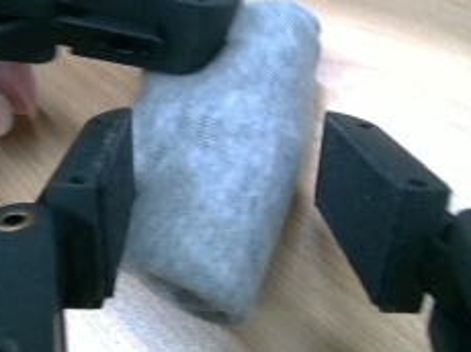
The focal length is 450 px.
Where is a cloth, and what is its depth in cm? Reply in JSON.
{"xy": [238, 121], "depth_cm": 9.1}
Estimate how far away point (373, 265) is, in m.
0.071
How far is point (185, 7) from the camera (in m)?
0.103
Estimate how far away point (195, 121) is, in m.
0.093
